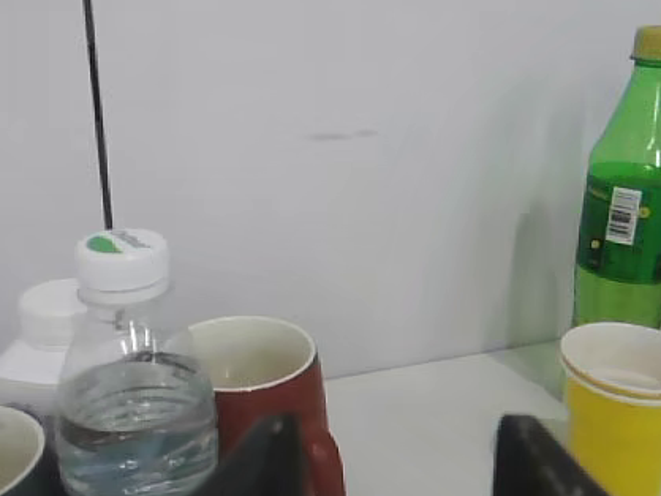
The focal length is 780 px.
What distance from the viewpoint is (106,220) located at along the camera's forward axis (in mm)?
443

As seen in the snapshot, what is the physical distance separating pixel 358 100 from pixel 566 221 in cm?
18.3

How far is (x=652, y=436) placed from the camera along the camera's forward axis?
1.204 ft

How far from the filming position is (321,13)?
44.1cm

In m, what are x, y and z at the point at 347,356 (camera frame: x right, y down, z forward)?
(0.011, 0.073, 0.523)

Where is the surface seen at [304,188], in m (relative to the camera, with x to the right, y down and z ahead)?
(-0.016, -0.036, 0.473)

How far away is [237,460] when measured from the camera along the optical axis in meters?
0.10

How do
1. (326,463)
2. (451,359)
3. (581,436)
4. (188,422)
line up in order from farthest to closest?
(451,359), (581,436), (326,463), (188,422)

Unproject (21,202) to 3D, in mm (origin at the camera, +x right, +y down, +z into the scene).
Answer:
(-163, -24, 426)

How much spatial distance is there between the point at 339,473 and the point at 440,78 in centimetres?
25.0

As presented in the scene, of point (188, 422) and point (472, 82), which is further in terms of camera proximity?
point (472, 82)

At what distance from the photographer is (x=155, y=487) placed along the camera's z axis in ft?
0.95

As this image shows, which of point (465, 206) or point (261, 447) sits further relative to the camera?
point (465, 206)

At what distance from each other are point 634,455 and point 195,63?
1.000 feet

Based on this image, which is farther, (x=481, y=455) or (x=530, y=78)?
(x=530, y=78)

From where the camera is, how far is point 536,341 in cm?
57.2

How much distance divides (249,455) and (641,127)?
1.285 ft

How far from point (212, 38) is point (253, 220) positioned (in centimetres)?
10.6

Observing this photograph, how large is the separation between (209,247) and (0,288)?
4.45 inches

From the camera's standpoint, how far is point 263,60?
1.442 feet

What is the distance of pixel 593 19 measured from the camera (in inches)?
19.57

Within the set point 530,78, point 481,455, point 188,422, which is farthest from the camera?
point 530,78

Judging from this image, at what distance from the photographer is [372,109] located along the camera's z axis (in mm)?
470
